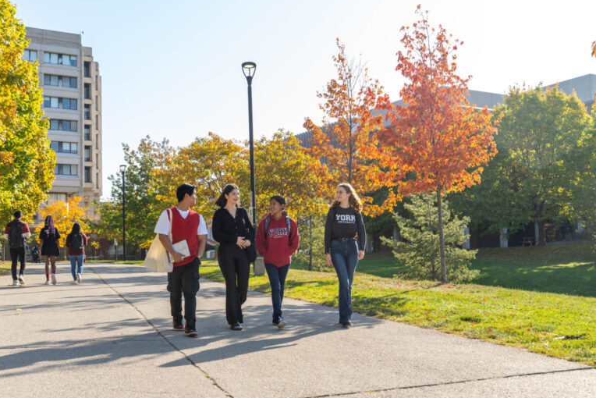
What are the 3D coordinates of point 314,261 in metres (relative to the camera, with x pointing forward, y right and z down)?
(30.29, 0.90, 3.34)

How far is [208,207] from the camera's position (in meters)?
24.0

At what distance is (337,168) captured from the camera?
1938 centimetres

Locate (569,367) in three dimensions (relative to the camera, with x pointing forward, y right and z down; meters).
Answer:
(5.04, 2.44, 1.52)

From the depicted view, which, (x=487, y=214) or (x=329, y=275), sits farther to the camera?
(x=487, y=214)

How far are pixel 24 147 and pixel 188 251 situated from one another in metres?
18.6

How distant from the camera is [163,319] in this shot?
8.37 m

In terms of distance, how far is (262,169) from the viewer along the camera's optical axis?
21.5 metres

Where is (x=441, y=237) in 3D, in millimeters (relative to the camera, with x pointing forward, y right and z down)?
(15400, 3889, 1049)

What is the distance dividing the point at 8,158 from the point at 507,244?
158 feet

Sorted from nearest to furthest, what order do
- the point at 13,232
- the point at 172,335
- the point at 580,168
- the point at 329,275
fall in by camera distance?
the point at 172,335 → the point at 13,232 → the point at 329,275 → the point at 580,168

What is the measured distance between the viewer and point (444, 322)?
7.71 metres

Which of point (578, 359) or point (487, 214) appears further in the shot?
point (487, 214)

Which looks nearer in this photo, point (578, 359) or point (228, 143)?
point (578, 359)

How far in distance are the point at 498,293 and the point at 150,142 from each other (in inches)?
1668

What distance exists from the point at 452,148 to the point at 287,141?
920 centimetres

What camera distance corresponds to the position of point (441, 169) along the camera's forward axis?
48.1 ft

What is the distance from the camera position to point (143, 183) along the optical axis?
48.8 meters

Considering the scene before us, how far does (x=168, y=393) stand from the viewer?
432 centimetres

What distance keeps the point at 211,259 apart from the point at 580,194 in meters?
26.2

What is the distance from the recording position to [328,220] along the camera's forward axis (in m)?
7.88

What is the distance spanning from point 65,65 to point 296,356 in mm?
72780

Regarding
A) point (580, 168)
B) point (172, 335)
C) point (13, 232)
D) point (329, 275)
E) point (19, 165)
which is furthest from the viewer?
point (580, 168)
